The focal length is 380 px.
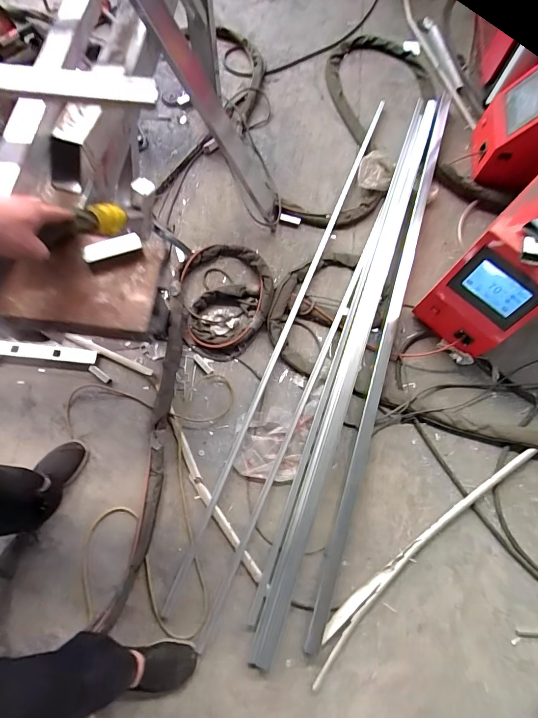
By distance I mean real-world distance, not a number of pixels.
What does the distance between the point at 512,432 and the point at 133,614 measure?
3.915ft

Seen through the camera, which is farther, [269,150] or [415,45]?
[415,45]

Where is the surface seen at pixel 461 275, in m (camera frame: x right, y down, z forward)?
(0.535, -0.232, 1.056)

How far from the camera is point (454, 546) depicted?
1071mm

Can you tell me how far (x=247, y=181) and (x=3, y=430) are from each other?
3.593 feet

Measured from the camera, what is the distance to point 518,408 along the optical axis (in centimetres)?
118.1

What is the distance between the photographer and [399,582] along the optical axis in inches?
41.50

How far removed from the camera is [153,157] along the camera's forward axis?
1431 millimetres

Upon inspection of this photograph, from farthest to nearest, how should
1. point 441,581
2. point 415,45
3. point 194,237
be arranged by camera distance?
point 415,45
point 194,237
point 441,581

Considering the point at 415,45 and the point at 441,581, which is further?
the point at 415,45

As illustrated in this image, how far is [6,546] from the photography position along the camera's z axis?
1.034 metres

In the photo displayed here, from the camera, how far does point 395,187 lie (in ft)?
4.455

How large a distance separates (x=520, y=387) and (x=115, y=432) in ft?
4.133

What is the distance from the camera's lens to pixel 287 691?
3.122 ft

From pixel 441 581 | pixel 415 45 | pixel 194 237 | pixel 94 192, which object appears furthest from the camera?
pixel 415 45

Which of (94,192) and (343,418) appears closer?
(94,192)

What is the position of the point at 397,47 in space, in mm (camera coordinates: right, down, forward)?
(552, -1338, 1628)

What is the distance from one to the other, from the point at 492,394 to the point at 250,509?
32.83 inches

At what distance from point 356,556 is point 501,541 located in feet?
1.386

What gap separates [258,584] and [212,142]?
141.0 centimetres

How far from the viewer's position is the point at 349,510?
110.2 centimetres

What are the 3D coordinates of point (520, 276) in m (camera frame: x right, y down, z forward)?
(0.656, -0.215, 0.991)

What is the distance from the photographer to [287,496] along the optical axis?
42.81 inches
